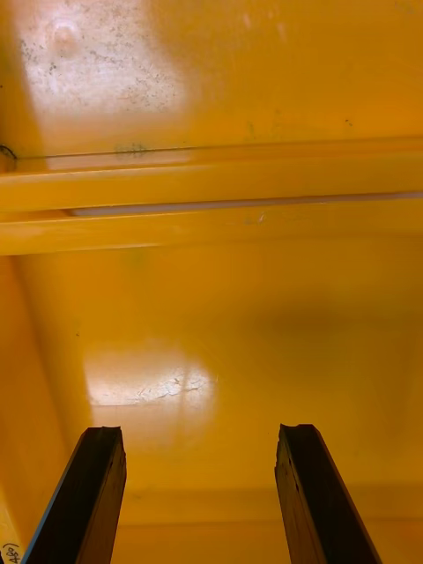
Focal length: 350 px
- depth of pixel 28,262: 21.8 centimeters.
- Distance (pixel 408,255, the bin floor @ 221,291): 11.7 centimeters.
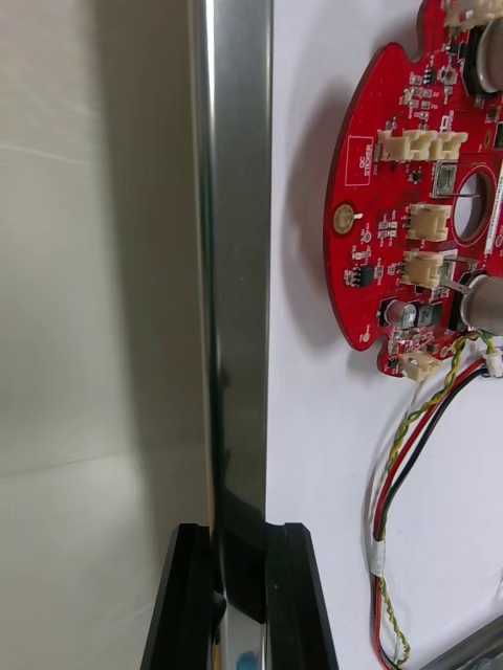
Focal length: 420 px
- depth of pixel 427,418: 15.9 centimeters.
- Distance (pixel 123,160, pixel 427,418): 13.9 centimeters.
